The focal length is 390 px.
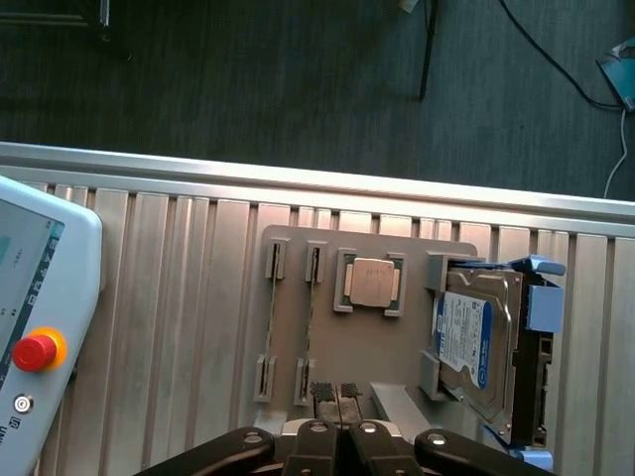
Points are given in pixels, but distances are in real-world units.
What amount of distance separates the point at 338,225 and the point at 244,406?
0.20 metres

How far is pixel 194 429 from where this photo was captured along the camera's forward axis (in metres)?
0.37

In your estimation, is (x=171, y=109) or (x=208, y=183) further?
(x=171, y=109)

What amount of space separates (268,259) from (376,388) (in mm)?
157

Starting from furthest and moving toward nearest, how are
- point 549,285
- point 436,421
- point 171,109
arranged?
point 171,109, point 436,421, point 549,285

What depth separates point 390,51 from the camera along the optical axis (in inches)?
49.61

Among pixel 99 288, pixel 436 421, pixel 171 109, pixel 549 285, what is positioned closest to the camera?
pixel 549 285

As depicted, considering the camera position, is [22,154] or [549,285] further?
[22,154]

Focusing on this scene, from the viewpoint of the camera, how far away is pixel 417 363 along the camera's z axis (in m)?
0.37

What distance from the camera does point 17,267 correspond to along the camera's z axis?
0.34 metres

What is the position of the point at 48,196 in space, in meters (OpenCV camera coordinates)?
(-0.235, -0.040, 0.339)

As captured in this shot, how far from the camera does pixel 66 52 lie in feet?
3.99

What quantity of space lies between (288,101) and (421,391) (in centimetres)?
105.9

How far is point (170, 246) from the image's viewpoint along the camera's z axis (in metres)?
0.38

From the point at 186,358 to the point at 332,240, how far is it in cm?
18.2

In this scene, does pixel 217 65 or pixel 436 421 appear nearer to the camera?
pixel 436 421

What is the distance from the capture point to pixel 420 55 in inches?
49.83

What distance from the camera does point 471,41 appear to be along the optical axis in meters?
1.28

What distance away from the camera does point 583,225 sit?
0.39 m

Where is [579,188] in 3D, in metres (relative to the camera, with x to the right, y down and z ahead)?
(0.864, -0.176, 1.268)

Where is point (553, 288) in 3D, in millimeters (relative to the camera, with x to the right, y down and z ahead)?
(137, 26, 224)

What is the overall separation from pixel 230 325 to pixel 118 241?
0.14m

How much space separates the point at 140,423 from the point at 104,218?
20.1 centimetres
